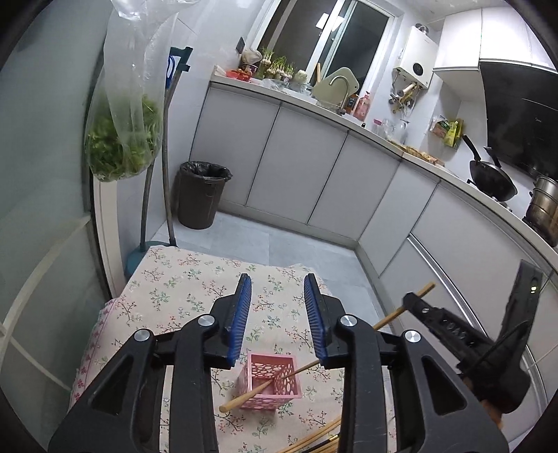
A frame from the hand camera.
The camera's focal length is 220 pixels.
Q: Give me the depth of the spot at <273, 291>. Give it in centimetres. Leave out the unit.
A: 53.1
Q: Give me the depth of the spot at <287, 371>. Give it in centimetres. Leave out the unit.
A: 28.5
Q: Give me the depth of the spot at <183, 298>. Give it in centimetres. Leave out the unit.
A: 41.7
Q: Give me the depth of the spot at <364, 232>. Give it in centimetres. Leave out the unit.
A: 140.1
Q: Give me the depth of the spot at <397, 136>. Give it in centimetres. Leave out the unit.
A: 145.4
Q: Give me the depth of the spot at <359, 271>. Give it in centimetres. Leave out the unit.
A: 129.2
